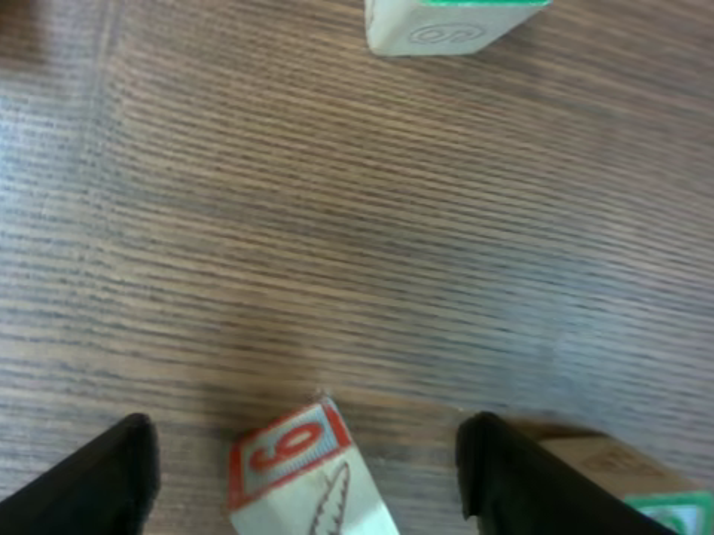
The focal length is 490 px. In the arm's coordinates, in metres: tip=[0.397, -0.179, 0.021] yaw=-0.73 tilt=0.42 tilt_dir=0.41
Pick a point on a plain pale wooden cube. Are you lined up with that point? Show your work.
Plain pale wooden cube: at (412, 27)
Spot straight below the gripper: (290, 386)
Gap right in the picture ≈ 0.026 m
Gap up in the picture ≈ 0.088 m
Picture right, in the arm's axes = (cos(yaw), sin(yaw)) = (cos(-0.73), sin(-0.73)) = (0.745, -0.667)
Picture up, in the arm's axes = (-sin(yaw), cos(yaw)) = (0.667, 0.745)
Move = gap right × picture right + gap up × picture up = 0.026 × (0.745, -0.667) + 0.088 × (0.667, 0.745) = (0.078, 0.048) m
New position = tip + move = (0.397, -0.179) + (0.078, 0.048) = (0.475, -0.131) m
Length of the move = √(0.078² + 0.048²) = 0.092 m
Lined up (within 0.02 m)? 0.092 ≥ 0.02, so no
